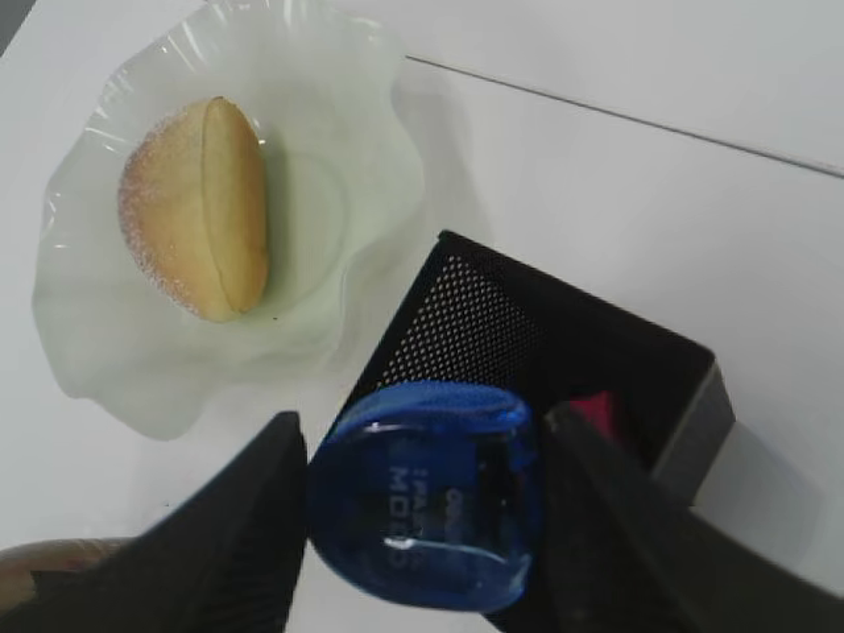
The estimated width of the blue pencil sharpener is 40 millimeters.
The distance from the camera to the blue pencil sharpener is 107 millimeters.
